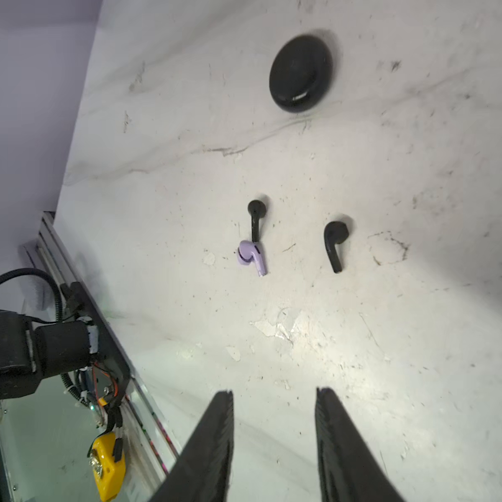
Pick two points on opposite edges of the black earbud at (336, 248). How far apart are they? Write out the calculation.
Physical span ≈ 3.3 cm
Opposite edges: (336, 221), (336, 272)
Span in the image = 272 - 221 = 51 px
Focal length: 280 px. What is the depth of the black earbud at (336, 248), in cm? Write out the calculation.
Depth = focal length · physical span / span in the image = 280 · 3.3 / 51 = 18.1 cm
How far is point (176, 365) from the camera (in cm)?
29.6
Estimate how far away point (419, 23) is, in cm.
17.2
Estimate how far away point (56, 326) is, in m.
0.362
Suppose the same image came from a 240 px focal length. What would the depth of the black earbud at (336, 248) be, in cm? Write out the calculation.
Depth = focal length · physical span / span in the image = 240 · 3.3 / 51 = 15.5 cm
